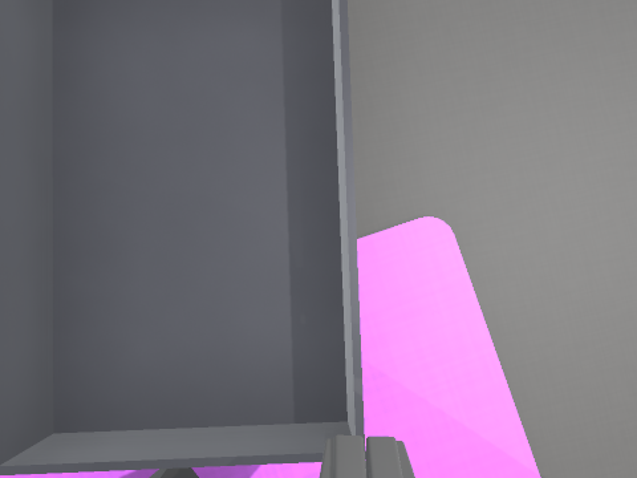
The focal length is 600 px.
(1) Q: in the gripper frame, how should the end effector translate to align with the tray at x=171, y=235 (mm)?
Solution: left 78 mm / up 41 mm
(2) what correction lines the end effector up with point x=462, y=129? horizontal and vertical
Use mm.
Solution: right 47 mm / up 84 mm
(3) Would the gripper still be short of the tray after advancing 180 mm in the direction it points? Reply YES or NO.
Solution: NO
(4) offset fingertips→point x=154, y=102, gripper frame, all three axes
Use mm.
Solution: left 86 mm / up 95 mm / forward 111 mm
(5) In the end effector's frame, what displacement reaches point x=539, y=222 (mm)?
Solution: right 81 mm / up 44 mm / forward 110 mm
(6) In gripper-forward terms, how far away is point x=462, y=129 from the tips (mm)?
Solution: approximately 120 mm
